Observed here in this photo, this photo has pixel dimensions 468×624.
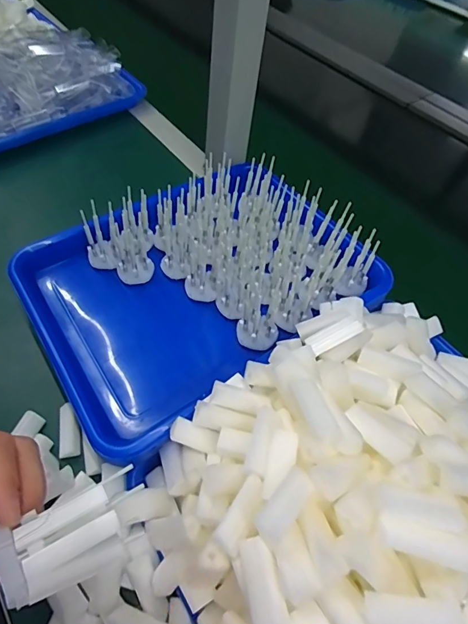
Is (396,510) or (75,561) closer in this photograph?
(75,561)

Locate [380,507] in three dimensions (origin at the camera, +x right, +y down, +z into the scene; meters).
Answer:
(0.081, 0.110, 0.247)

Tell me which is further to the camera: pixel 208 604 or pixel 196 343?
pixel 196 343

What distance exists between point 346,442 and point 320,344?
88 millimetres

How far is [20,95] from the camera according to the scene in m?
0.580

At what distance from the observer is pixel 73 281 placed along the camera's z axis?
0.422 meters

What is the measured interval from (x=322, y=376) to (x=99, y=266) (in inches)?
10.22

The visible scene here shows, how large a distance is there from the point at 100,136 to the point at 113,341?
399 mm

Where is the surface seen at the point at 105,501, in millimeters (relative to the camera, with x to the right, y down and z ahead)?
(-66, 95, 207)

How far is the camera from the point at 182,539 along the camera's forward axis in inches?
10.77

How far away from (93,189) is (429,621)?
643mm

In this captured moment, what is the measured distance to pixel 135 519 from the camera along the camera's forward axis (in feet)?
0.942

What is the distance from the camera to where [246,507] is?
0.264m

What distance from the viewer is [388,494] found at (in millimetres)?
250

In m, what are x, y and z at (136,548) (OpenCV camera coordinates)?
(-0.070, 0.167, 0.295)

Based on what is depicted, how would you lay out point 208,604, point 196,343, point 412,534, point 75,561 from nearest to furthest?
1. point 75,561
2. point 412,534
3. point 208,604
4. point 196,343

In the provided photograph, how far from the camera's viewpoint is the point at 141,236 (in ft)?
1.434

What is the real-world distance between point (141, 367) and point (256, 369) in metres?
0.121

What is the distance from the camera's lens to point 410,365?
347 mm

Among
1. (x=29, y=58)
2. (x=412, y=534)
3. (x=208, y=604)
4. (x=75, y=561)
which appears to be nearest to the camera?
(x=75, y=561)

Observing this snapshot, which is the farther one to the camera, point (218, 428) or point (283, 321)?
point (283, 321)

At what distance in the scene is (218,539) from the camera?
25.3cm

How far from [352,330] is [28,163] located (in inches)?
20.92
